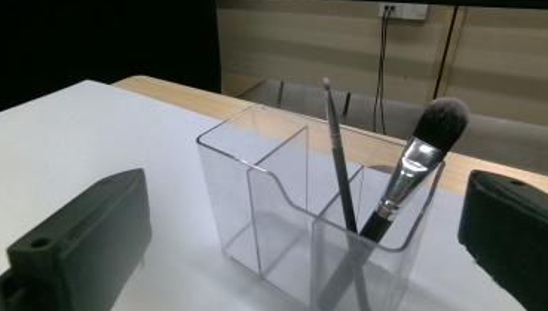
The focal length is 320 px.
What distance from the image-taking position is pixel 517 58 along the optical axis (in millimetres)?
1097

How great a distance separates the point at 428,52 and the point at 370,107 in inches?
21.05

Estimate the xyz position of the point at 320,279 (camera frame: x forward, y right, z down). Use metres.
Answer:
(0.180, 0.026, 0.069)

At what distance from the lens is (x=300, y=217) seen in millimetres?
163

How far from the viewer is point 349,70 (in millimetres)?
1420

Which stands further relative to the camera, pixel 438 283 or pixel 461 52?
pixel 461 52

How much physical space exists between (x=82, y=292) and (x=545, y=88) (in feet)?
4.729

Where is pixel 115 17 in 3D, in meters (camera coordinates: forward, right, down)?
(0.939, -0.463, -0.403)

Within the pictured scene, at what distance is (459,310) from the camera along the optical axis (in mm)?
198

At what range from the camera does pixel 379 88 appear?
4.567ft

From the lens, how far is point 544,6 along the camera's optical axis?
0.713 meters

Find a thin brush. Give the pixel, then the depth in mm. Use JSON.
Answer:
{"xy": [340, 174], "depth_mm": 172}

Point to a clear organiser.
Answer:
(309, 226)

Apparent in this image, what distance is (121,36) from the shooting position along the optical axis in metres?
0.968

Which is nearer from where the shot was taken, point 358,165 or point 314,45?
point 358,165

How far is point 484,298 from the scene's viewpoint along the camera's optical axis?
20.4 cm

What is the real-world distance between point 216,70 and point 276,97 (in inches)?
27.98

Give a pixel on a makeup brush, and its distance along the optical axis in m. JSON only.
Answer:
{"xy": [406, 182], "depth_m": 0.166}

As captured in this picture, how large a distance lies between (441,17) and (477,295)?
1198 mm

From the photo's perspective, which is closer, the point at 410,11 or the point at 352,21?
the point at 410,11
